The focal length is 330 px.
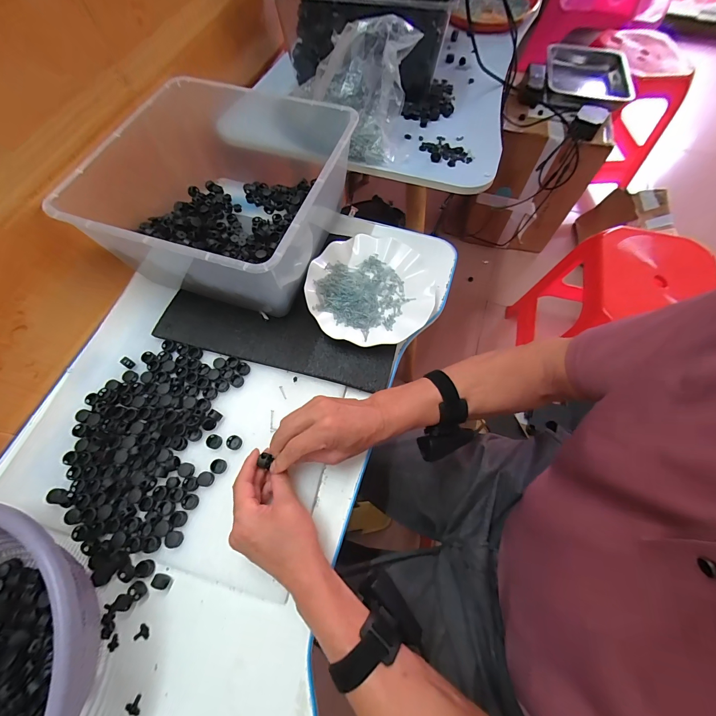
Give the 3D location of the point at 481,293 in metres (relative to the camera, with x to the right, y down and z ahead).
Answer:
(0.498, -0.261, 1.325)

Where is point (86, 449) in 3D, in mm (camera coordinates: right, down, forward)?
(-334, 113, 404)

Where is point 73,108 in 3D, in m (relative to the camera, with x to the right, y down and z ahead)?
(-0.381, -0.334, 0.440)

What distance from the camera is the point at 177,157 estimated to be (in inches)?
21.61

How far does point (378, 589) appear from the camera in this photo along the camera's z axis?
342 mm

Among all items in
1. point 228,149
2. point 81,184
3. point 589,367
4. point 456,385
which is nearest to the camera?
point 589,367

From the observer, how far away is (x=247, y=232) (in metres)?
0.533

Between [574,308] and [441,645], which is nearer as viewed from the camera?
[441,645]

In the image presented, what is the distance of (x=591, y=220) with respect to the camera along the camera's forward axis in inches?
54.47

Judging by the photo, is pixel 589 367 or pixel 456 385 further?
pixel 456 385

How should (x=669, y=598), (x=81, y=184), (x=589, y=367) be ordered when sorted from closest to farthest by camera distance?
(x=669, y=598) → (x=589, y=367) → (x=81, y=184)

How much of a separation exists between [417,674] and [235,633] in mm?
193

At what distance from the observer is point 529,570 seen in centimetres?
34.6

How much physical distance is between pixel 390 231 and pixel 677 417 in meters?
0.456

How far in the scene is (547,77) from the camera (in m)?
0.975

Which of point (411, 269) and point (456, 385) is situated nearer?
point (456, 385)

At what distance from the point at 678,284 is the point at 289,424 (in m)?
0.898

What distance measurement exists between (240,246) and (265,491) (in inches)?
14.54

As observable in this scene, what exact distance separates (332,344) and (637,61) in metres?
1.423

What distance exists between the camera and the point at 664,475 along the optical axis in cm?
22.9

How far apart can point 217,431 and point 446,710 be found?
34.9 centimetres

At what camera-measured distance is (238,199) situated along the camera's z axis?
1.894 feet

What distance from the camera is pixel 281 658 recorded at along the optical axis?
0.337 m
